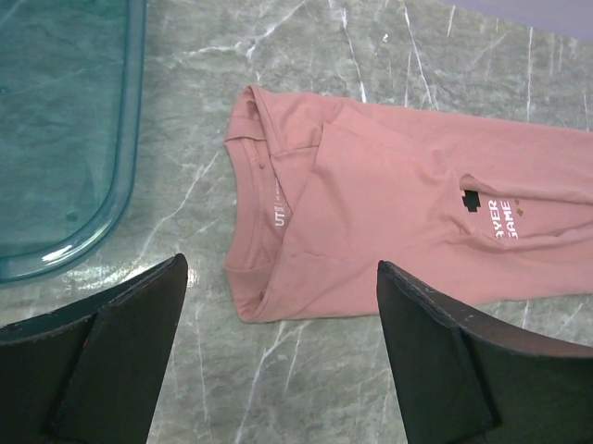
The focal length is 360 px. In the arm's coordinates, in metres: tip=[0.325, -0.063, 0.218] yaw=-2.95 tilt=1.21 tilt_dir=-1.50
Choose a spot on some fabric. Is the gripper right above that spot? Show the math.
Fabric: pixel (348, 184)
Spot straight below the gripper: (223, 306)
Offset right in the picture ≈ 0.124 m
Offset up in the picture ≈ 0.133 m
Picture right, in the arm's axes = (cos(yaw), sin(yaw)) = (cos(-2.95), sin(-2.95)) = (-0.982, -0.190)
Picture up, in the arm's axes = (-sin(yaw), cos(yaw)) = (0.190, -0.982)
Move = offset right * picture right + offset up * picture up = 0.124 * (-0.982, -0.190) + 0.133 * (0.190, -0.982) = (-0.096, -0.154) m
Target = tip + move = (0.325, -0.063) + (-0.096, -0.154) = (0.229, -0.217) m
Length of the move = sqrt((-0.096)^2 + (-0.154)^2) = 0.181 m
Lined up (within 0.02 m)? 0.181 >= 0.02, so no
